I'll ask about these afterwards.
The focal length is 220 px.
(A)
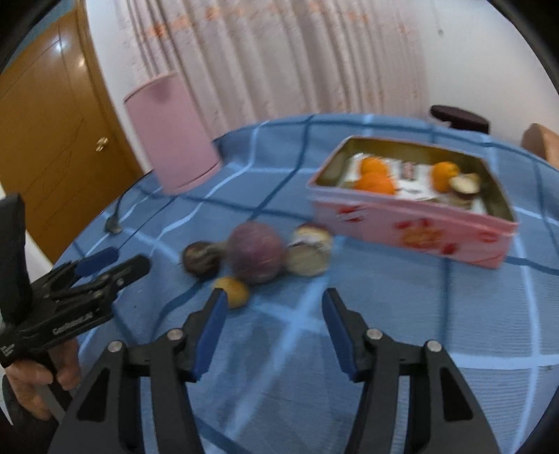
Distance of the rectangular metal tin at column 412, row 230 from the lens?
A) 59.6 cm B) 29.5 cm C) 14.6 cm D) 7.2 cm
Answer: C) 14.6 cm
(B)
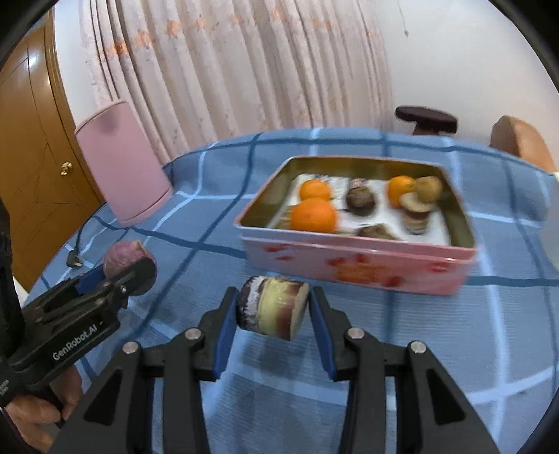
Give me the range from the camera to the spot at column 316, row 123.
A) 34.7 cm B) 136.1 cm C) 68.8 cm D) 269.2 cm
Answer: B) 136.1 cm
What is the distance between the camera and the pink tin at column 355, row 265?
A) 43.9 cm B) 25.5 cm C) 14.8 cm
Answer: C) 14.8 cm
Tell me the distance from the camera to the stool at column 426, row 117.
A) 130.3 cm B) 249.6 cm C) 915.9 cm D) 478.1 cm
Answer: A) 130.3 cm
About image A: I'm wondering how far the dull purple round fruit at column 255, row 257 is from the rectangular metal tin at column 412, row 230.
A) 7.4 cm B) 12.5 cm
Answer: B) 12.5 cm
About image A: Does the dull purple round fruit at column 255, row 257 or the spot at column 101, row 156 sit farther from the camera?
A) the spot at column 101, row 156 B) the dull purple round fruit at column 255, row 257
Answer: A) the spot at column 101, row 156
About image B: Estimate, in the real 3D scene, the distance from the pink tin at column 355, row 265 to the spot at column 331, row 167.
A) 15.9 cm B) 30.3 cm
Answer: A) 15.9 cm
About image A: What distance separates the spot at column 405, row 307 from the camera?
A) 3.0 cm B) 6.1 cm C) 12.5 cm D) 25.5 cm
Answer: C) 12.5 cm
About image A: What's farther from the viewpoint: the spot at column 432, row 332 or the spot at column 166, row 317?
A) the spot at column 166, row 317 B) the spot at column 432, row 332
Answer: A) the spot at column 166, row 317
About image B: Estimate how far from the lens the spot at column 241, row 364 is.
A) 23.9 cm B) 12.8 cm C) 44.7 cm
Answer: B) 12.8 cm
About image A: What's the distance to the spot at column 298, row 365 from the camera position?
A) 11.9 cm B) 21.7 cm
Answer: A) 11.9 cm
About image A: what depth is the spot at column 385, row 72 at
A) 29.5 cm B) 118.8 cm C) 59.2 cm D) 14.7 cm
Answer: B) 118.8 cm
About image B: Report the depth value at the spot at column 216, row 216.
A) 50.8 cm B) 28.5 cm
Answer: B) 28.5 cm
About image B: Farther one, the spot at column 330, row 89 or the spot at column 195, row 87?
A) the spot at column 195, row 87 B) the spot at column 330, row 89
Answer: B) the spot at column 330, row 89
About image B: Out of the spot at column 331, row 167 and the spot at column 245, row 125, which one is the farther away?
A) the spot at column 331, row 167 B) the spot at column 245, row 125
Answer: B) the spot at column 245, row 125
